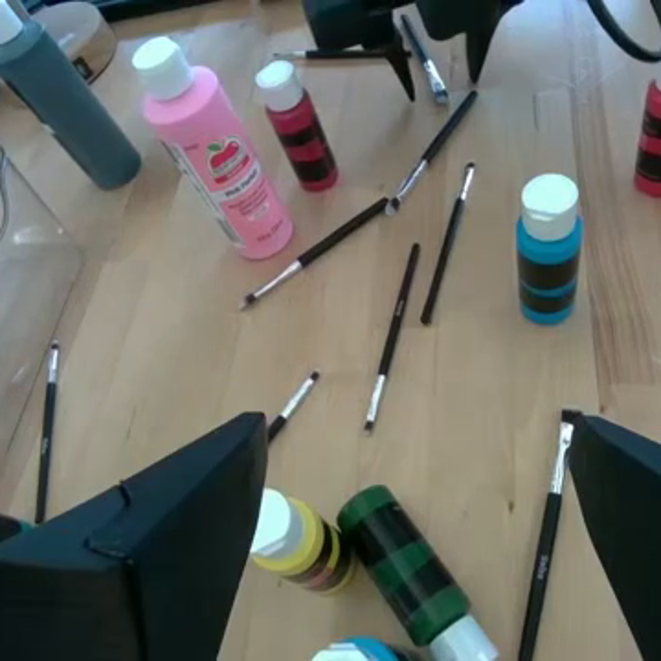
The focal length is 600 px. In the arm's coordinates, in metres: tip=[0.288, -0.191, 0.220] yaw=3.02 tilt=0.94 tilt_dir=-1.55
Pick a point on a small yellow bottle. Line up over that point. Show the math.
Small yellow bottle: pixel (302, 551)
Going straight down, the gripper lands at: (470, 612)
Error right in the picture: about -0.068 m
Error up in the picture: about 0.019 m
Picture right, in the arm's axes = (cos(yaw), sin(yaw)) = (cos(3.02), sin(3.02)) = (-0.993, 0.121)
Picture up, in the arm's axes = (-sin(yaw), cos(yaw)) = (-0.121, -0.993)
Move = error right * picture right + error up * picture up = -0.068 * (-0.993, 0.121) + 0.019 * (-0.121, -0.993) = (0.065, -0.027) m
Goal = tip + move = (0.288, -0.191) + (0.065, -0.027) = (0.353, -0.218) m
Length of the move = sqrt(0.065^2 + (-0.027)^2) = 0.070 m
Lined up before the move (within 0.02 m)? 0.070 >= 0.02, so no
